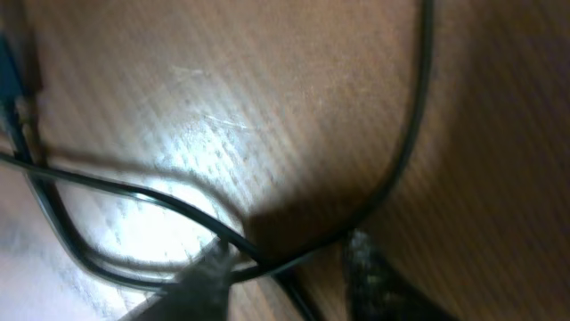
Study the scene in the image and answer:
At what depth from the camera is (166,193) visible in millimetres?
106

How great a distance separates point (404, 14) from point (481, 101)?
37 mm

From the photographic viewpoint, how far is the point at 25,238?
0.115m

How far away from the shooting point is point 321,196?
10.1 cm

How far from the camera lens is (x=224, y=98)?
10.0 cm

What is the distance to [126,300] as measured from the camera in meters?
0.114

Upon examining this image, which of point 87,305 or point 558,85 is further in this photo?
point 87,305

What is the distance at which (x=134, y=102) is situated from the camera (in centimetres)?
10.3

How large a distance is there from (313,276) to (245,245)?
0.089 feet

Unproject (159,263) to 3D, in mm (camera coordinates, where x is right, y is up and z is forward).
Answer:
(-47, -40, 110)

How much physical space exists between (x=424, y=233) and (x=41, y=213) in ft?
0.474

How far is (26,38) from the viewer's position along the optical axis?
10.4 cm

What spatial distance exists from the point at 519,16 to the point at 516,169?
4.8cm

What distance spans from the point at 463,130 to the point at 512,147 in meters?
0.017

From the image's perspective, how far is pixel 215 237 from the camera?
4.19 inches

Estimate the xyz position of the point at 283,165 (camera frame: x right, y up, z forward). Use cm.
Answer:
(0.0, -0.2, 10.1)

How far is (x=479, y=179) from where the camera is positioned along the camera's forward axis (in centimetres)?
9.5

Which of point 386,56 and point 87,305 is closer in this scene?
point 386,56

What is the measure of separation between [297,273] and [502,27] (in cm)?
10.5

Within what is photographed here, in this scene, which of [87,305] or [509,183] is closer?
[509,183]

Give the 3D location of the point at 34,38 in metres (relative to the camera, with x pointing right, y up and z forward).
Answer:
(-0.090, 0.043, 0.103)
